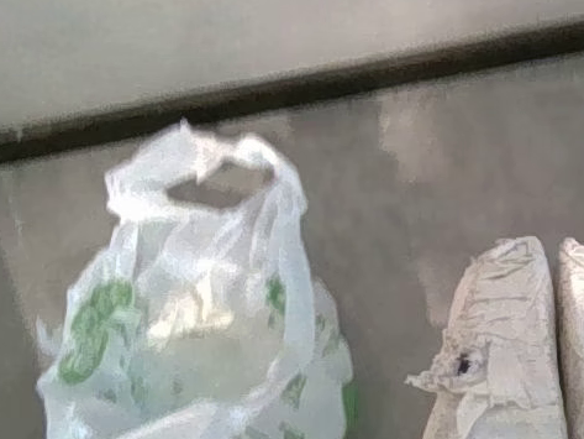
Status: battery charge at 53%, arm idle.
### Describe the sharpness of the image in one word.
Blurry

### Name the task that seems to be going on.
Possibly picking up a plastic bag

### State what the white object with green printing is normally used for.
It is normally used for carrying shopping or other items.

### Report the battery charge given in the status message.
53%

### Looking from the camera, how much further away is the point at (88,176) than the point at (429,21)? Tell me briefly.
By about 12.6 cm.

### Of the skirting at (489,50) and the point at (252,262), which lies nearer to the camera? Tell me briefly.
The point at (252,262).

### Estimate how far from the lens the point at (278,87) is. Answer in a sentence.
The point at (278,87) sits about 75.0 cm away.

